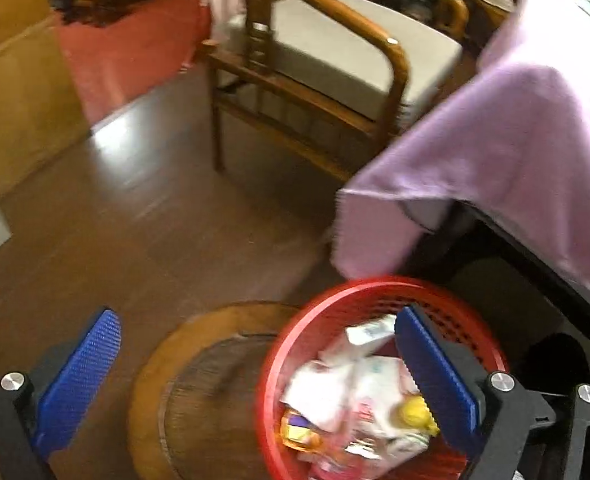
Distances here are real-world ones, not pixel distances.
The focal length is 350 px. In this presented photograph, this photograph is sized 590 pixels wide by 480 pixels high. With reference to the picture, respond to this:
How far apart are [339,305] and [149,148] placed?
107.5cm

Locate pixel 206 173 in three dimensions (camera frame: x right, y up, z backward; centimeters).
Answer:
(-28.0, 21.2, -106.7)

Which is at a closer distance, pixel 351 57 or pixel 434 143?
pixel 434 143

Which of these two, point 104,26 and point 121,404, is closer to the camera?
point 121,404

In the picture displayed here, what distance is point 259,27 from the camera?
0.583 m

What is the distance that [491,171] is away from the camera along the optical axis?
18.6 cm

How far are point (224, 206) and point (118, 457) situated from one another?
0.743 meters

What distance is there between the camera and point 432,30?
0.754 meters

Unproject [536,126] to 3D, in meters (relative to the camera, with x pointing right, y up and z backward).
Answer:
(0.138, 0.059, -0.154)

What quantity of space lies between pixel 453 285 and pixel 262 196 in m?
0.763

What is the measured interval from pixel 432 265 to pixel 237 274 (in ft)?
2.124

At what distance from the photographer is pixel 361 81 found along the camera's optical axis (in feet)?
1.896

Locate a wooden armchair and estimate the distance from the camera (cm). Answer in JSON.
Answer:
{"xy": [342, 53], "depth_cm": 61.8}

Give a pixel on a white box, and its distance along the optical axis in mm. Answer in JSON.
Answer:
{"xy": [370, 330], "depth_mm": 269}

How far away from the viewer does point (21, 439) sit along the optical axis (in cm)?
4.3

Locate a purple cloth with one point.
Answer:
(568, 166)

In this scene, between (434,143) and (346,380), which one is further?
(346,380)

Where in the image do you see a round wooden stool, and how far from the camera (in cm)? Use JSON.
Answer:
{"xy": [196, 415], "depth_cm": 35.6}

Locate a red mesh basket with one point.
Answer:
(370, 286)

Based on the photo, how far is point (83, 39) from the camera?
6.041ft

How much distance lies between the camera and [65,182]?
3.268ft

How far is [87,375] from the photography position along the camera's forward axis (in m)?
0.077
